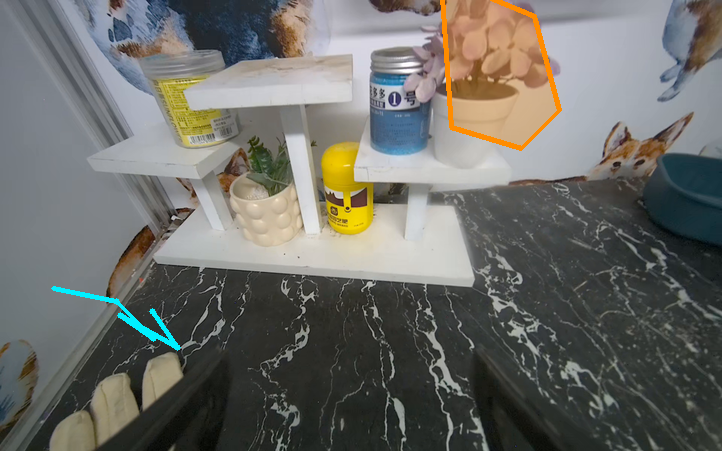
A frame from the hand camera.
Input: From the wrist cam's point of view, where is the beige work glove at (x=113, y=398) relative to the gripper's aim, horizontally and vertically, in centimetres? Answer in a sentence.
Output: The lateral and vertical move bringing the gripper in line with the beige work glove at (x=113, y=398) is 22.8 centimeters left and 16.3 centimeters down.
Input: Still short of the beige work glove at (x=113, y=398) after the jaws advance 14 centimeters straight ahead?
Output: Nope
